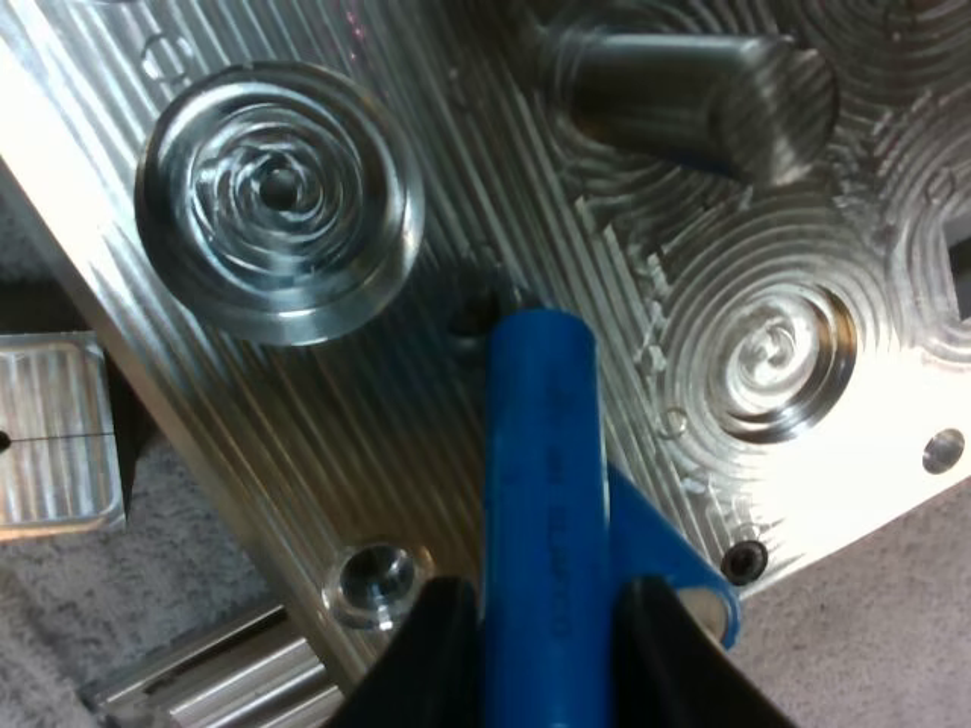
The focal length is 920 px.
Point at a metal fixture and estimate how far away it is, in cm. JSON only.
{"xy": [281, 200], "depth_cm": 14.1}
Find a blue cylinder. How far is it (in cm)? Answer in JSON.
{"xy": [548, 595], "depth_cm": 10.0}
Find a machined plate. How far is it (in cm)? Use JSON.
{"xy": [783, 334], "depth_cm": 17.0}
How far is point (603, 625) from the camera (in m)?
0.099
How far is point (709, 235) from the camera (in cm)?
15.7
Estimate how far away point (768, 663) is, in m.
0.279
